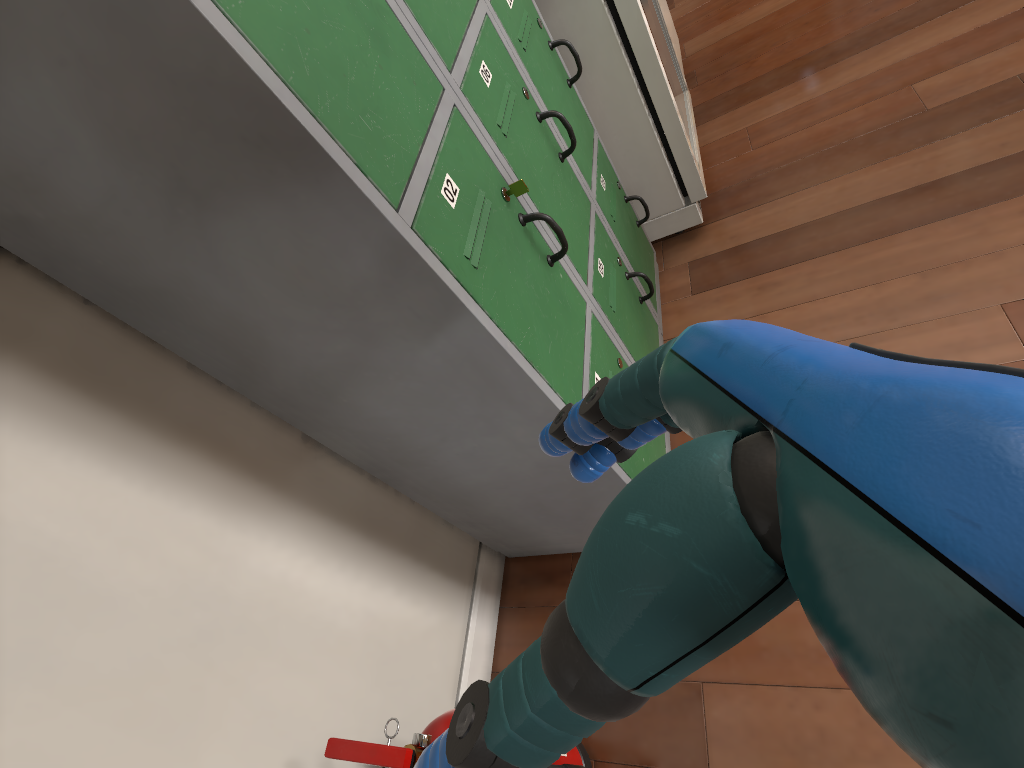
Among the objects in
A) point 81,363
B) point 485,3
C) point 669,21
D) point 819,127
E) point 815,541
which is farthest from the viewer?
point 669,21

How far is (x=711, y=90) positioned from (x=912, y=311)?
1326 mm

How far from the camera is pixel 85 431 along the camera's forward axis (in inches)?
26.16

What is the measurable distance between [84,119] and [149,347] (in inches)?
14.30

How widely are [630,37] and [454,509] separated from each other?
45.46 inches

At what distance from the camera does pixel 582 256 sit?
1011mm

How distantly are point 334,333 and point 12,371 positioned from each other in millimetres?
364

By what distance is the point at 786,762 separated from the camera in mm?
861

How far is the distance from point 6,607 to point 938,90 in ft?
7.240

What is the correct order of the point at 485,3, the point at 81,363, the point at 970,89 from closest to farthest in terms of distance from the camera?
the point at 81,363
the point at 485,3
the point at 970,89

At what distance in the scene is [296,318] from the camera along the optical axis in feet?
2.177

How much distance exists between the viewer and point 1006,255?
111.8 cm

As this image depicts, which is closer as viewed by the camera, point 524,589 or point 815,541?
point 815,541

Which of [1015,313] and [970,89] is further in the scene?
[970,89]

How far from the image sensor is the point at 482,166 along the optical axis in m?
0.729

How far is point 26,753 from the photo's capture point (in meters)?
0.556

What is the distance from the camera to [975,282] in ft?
3.680

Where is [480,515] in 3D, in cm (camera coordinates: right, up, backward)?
(-6.8, -28.4, -113.8)

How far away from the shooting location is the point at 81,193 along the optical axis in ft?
1.769

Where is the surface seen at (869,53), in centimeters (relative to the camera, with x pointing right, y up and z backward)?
(114.4, 105.7, -168.8)

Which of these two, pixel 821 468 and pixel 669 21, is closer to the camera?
pixel 821 468

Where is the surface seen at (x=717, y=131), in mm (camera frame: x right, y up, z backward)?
(734, 901, -1884)

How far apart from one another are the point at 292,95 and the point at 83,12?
0.149 m
